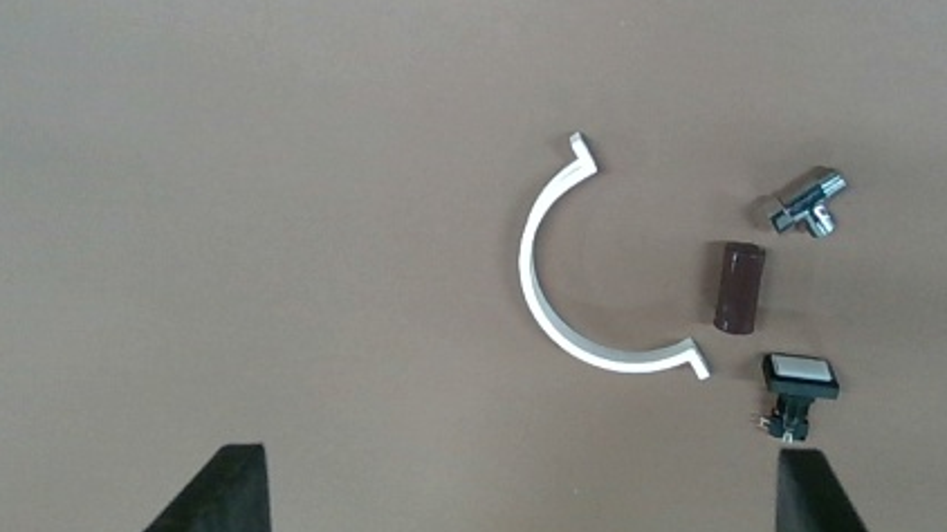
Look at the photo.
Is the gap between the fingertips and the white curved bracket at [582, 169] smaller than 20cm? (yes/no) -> no
